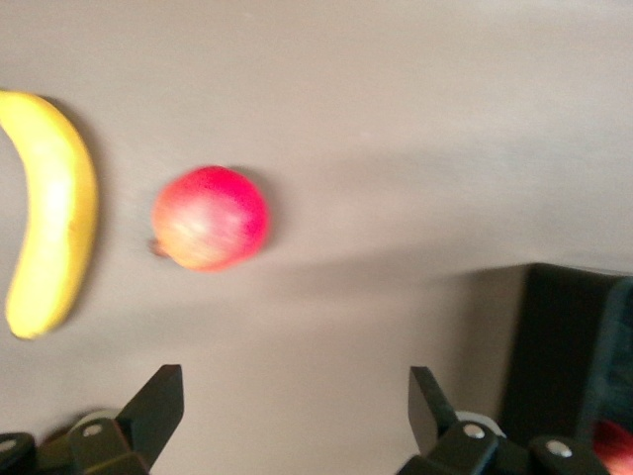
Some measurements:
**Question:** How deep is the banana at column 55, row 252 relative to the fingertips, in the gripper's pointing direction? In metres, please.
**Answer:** 0.114 m

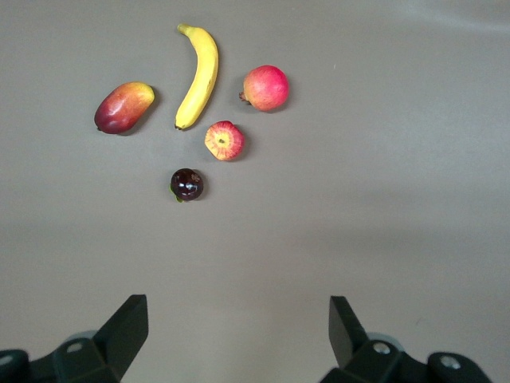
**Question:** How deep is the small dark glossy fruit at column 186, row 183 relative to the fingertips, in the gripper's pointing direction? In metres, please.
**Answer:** 0.399 m

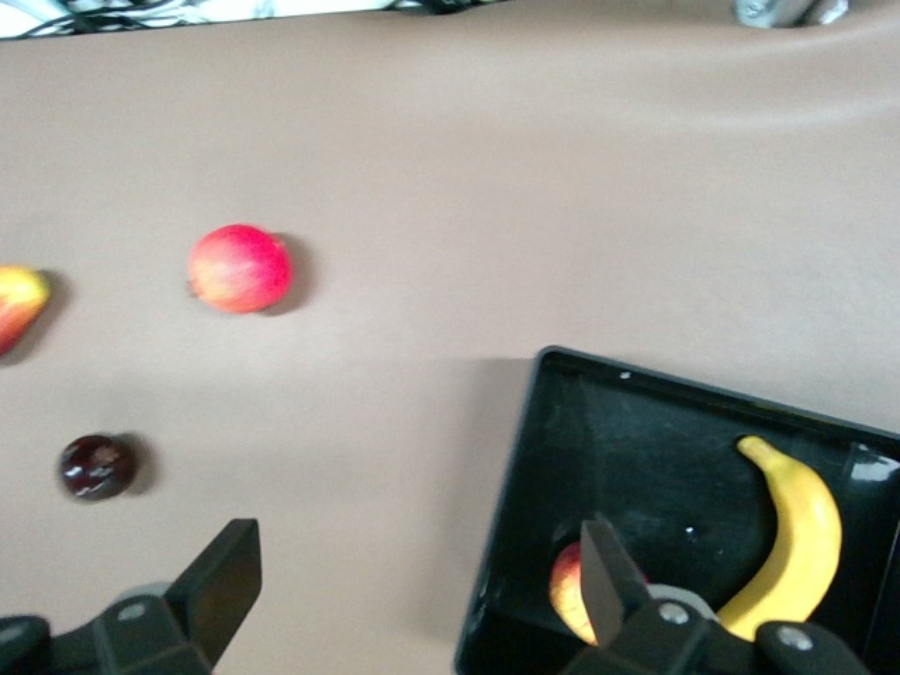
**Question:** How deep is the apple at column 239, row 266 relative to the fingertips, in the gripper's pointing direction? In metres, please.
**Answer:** 0.278 m

